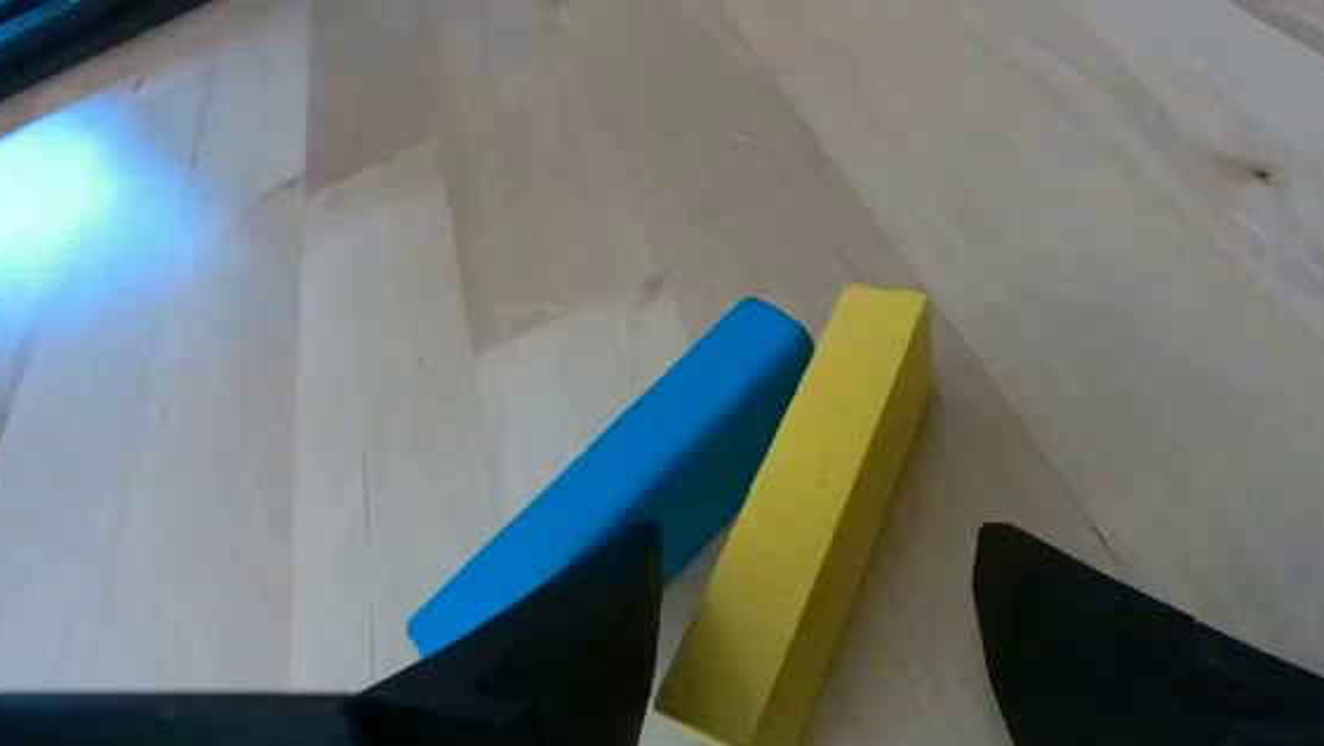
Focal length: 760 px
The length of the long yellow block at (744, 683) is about 7.2 cm.
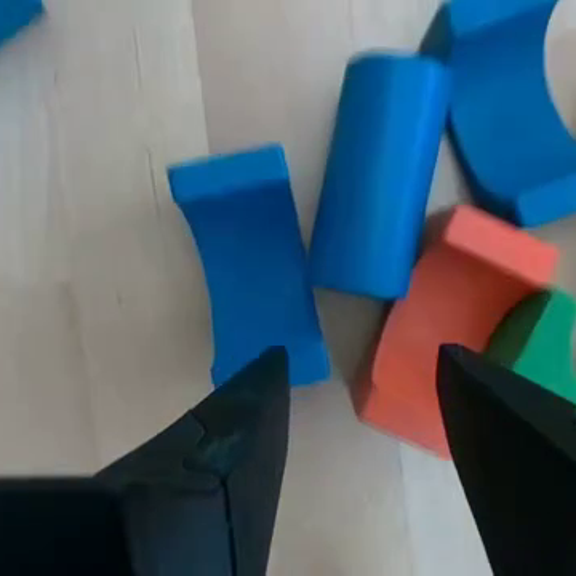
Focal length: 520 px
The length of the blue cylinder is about 6.1 cm.
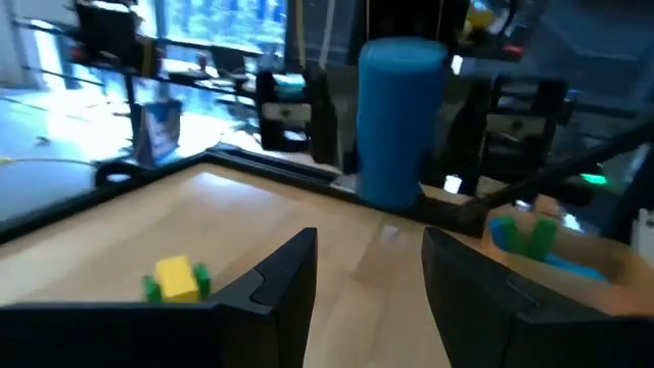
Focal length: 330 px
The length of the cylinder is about 6.8 cm.
